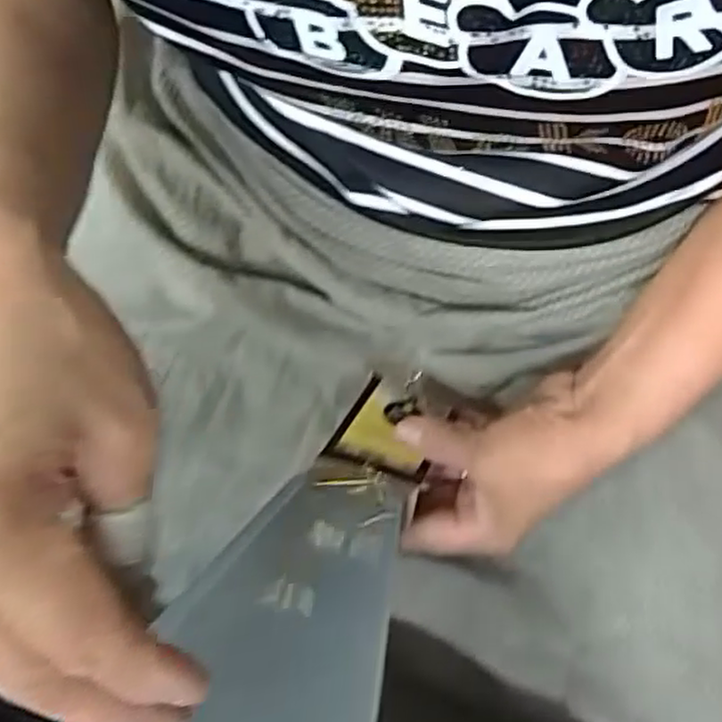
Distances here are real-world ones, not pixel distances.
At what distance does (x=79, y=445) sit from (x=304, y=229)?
0.190 m

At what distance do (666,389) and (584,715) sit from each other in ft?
0.535

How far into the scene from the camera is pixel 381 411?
1.345 ft

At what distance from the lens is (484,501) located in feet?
1.165

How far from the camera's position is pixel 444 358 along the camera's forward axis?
1.478 ft

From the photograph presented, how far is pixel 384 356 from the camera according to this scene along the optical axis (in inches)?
17.80

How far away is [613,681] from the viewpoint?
353 mm

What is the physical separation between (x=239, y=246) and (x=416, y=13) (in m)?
0.246

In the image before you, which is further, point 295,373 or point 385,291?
point 295,373

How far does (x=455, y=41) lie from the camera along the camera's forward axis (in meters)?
0.193

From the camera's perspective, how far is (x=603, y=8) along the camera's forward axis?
0.171 m

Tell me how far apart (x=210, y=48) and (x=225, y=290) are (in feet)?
0.518

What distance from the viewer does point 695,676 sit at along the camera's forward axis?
32.7 cm

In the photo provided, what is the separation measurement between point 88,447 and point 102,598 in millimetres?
38

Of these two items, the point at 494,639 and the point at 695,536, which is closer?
the point at 695,536

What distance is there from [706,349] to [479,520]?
0.138 meters

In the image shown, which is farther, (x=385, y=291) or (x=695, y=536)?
(x=385, y=291)

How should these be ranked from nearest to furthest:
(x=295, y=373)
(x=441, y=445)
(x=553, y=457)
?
(x=553, y=457)
(x=441, y=445)
(x=295, y=373)

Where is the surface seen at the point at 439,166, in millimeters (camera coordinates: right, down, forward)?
(33, -80, 276)

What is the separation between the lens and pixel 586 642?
14.42 inches

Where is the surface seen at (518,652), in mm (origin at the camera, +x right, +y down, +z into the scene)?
(86, 146, 385)

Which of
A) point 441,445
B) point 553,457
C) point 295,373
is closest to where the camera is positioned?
point 553,457

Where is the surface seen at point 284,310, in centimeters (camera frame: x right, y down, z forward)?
(-3.8, -3.2, 41.5)
